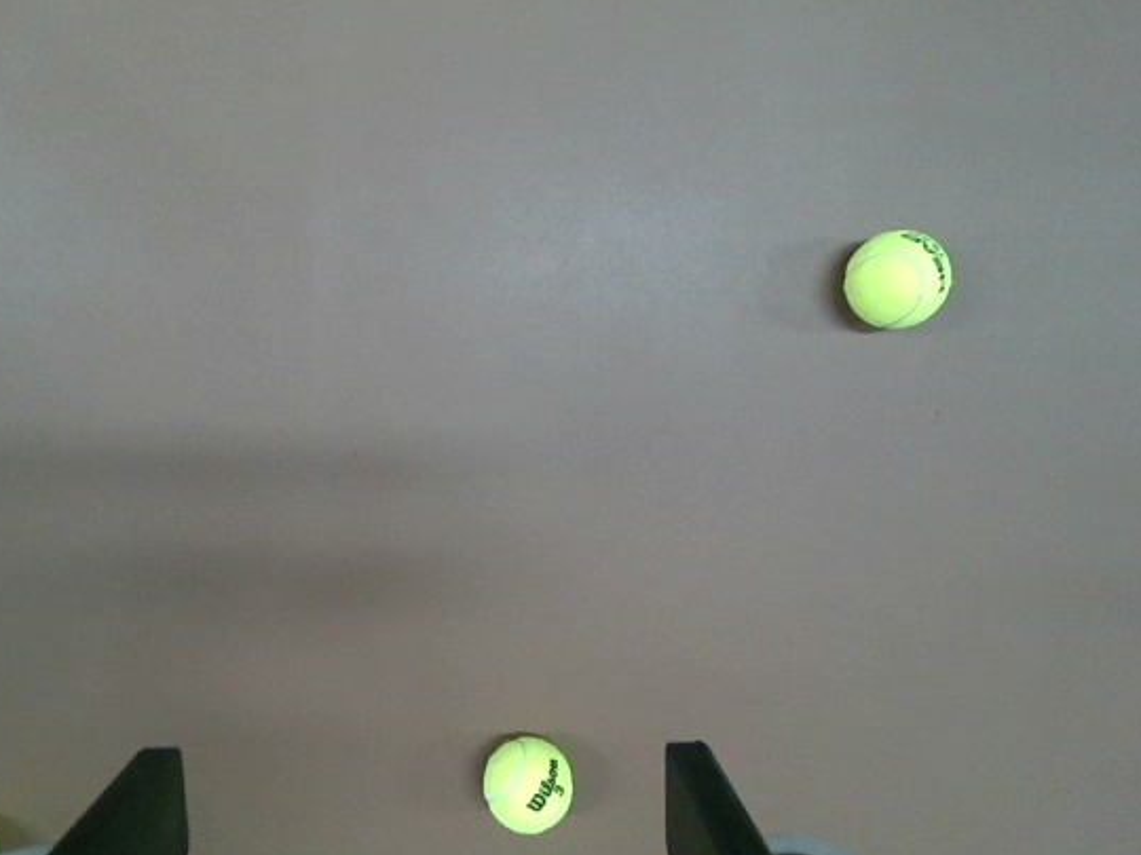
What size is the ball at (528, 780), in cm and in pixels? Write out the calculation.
Actual size ≈ 6.9 cm
Edge pixels: (528, 735), (528, 832)
Size in pixels = 832 − 735 = 97 px
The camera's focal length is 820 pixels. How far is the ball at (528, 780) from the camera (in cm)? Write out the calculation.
Distance = focal length × actual size ÷ size in pixels = 820 × 6.9 ÷ 97 = 58.3 cm
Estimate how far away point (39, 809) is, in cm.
65.7
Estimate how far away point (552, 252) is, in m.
0.593
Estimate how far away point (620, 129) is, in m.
0.580
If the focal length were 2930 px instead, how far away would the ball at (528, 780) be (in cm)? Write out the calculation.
Distance = focal length × actual size ÷ size in pixels = 2930 × 6.9 ÷ 97 = 208.4 cm
